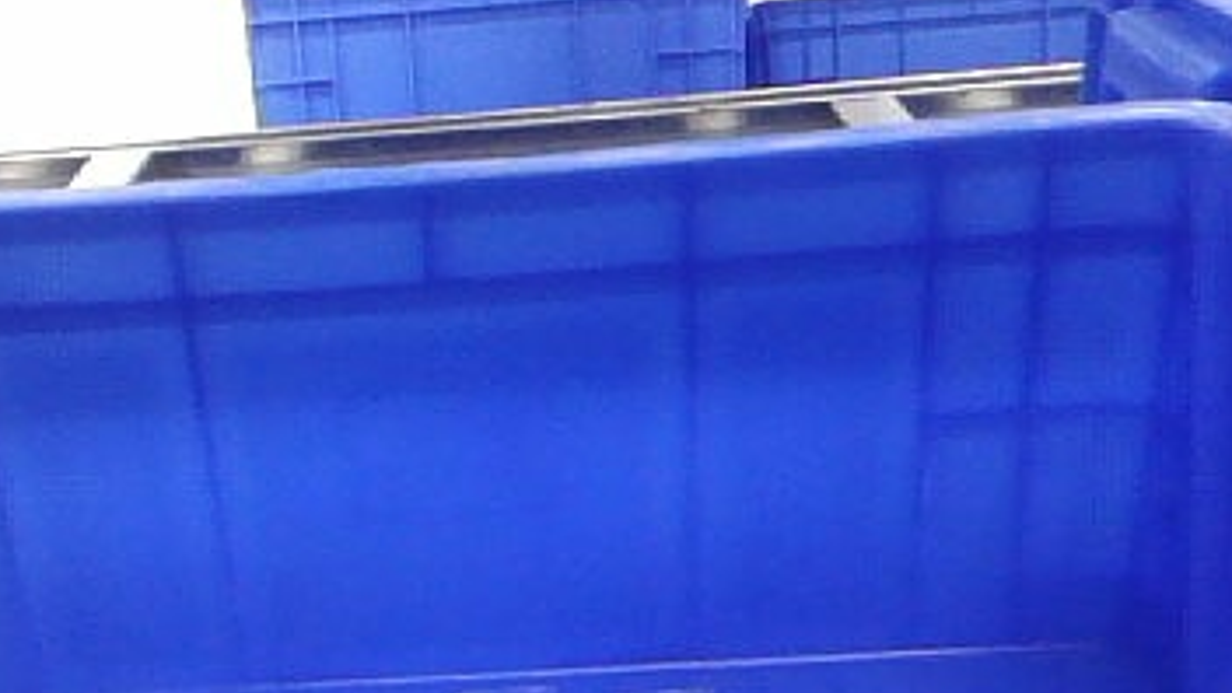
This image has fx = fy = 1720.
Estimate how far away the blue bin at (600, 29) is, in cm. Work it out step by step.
Real size: about 42.8 cm
Edge pixels: (252, 59), (743, 17)
Apparent size = sqrt((743 - 252)^2 + (59 - 17)^2) = 493 px
Depth = focal length * real size / apparent size = 1720 * 42.8 / 493 = 149.3 cm
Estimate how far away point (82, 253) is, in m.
0.474
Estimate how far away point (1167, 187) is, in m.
0.457
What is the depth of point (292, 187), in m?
0.467
